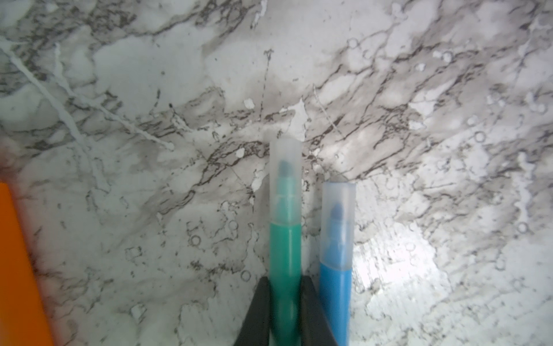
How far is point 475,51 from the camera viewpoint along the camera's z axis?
0.09 m

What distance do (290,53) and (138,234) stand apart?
10.9cm

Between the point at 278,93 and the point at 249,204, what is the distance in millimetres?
51

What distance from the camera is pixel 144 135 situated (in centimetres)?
9.2

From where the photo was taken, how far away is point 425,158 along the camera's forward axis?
0.295ft

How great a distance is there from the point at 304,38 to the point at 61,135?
0.406 ft

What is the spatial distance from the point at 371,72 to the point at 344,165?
0.04 metres

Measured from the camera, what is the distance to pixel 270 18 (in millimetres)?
90

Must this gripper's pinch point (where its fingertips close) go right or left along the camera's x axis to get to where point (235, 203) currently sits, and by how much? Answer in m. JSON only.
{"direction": "left", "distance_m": 0.023}

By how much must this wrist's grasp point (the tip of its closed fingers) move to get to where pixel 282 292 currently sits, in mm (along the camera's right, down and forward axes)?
(0, -5, -15)

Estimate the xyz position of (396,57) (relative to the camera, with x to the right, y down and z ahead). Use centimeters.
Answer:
(5.2, -5.1, 8.9)

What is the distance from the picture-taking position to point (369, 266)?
0.09 m

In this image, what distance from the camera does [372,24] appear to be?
89 mm

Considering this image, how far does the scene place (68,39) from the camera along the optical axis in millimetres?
92

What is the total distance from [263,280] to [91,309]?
87 mm

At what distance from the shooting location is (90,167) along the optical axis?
93 mm

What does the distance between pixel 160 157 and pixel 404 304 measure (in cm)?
13.3

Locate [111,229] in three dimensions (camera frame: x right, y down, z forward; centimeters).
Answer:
(-8.3, 2.4, 9.4)

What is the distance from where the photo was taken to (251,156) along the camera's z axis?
91 millimetres

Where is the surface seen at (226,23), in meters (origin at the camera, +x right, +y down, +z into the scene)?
(-0.026, -0.067, 0.090)

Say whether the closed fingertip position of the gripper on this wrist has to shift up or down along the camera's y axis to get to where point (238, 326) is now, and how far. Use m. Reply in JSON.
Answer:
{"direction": "down", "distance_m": 0.017}

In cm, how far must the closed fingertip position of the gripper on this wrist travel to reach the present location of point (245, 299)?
1.9
